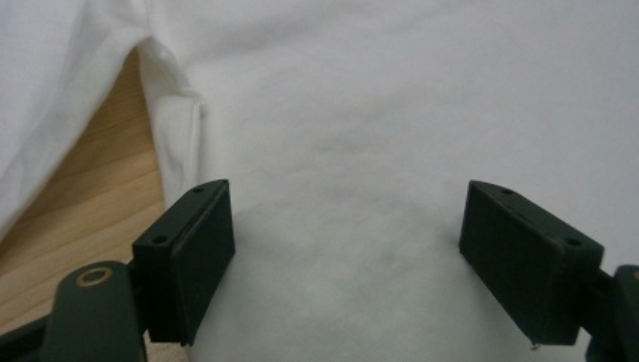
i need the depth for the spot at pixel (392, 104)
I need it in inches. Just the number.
5.1
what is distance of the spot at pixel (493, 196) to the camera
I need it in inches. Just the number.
3.0
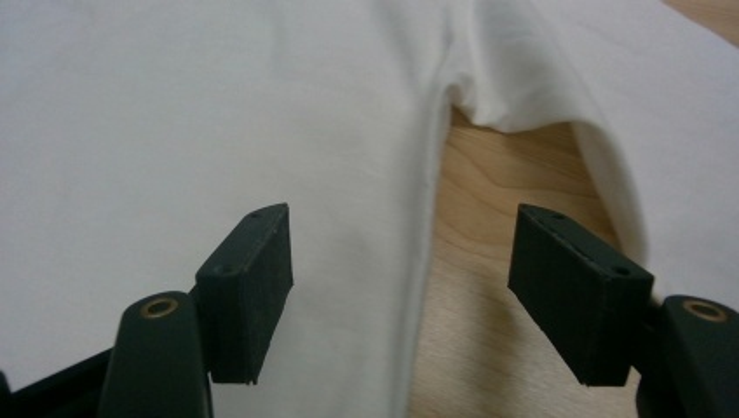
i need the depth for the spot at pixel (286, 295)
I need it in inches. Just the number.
3.9
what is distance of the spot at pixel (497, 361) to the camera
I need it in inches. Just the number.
4.1
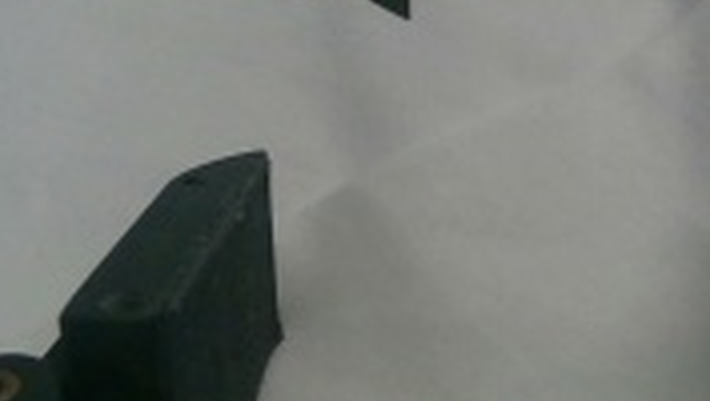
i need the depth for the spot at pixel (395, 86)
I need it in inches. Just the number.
5.1
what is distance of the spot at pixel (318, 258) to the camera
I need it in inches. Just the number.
4.3
